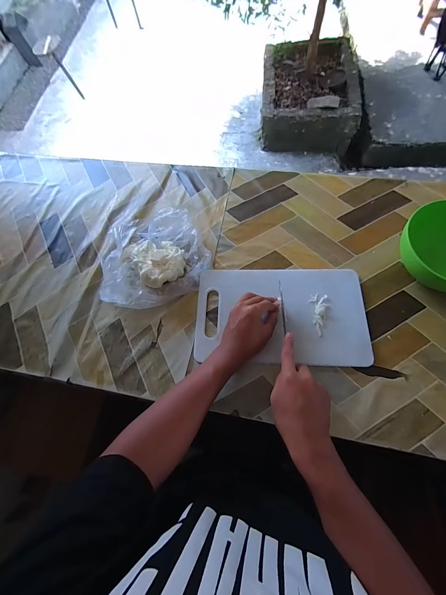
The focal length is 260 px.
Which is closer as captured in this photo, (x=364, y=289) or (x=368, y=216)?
(x=364, y=289)

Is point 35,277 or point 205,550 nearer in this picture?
point 205,550

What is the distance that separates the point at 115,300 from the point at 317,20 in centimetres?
229.2

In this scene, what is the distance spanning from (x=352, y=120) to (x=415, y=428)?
205.7cm

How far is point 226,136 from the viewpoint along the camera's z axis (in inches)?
84.94

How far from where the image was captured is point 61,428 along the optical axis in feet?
2.801

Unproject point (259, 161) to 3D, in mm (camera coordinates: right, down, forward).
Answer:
(286, -1066, 2076)

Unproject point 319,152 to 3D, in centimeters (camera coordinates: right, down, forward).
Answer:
(74.2, -111.2, 203.4)

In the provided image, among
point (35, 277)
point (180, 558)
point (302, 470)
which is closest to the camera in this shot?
point (180, 558)

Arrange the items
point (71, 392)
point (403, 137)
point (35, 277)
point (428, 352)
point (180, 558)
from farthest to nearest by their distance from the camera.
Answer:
point (403, 137) > point (71, 392) > point (35, 277) > point (428, 352) > point (180, 558)

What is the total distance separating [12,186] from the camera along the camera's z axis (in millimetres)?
739

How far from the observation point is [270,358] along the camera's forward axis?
1.635 ft

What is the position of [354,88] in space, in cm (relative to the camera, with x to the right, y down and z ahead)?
(93.5, -147.9, 187.8)

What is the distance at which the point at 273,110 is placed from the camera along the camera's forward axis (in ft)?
6.122

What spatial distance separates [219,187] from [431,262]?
50.5 centimetres

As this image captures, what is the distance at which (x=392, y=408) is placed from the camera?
17.78 inches

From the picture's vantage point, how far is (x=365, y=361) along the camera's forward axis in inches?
18.91

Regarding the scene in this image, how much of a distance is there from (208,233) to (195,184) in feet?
0.533

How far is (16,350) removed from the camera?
0.540m

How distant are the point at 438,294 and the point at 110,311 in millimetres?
665

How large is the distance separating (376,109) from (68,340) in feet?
8.483

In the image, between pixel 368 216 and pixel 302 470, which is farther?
pixel 368 216

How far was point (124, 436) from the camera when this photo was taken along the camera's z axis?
1.171 feet
